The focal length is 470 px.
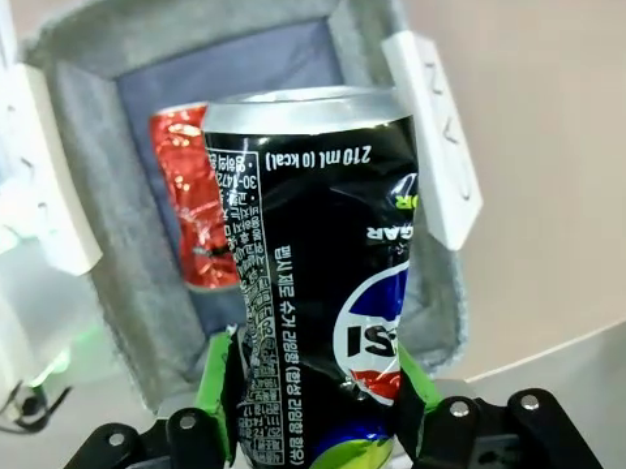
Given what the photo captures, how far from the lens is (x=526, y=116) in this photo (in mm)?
364

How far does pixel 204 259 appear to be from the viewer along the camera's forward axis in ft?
1.016

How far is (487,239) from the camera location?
0.385 m

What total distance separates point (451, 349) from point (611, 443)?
6.355 ft

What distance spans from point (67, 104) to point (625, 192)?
0.487 meters

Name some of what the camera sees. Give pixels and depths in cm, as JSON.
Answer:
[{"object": "red can", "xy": [191, 199], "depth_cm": 29.8}, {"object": "black-and-silver can", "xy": [314, 318], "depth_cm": 10.8}, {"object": "basket", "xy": [120, 175], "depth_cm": 32.5}]

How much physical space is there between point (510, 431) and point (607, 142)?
38.3 cm

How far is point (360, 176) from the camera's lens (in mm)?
96

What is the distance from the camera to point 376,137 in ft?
0.306

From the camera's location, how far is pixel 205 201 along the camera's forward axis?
30.0cm

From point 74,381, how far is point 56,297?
124mm

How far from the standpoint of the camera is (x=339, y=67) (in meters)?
0.334

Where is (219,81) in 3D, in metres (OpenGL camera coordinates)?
(-0.067, 0.111, -0.328)

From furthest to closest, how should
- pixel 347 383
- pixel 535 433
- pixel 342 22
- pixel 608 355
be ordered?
pixel 608 355, pixel 342 22, pixel 347 383, pixel 535 433

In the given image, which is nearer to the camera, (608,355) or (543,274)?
(543,274)

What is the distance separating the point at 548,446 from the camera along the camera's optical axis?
8.7 cm

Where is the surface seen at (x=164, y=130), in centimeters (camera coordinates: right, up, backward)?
(-9.0, 6.4, -27.6)

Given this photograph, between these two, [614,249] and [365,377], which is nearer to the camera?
[365,377]
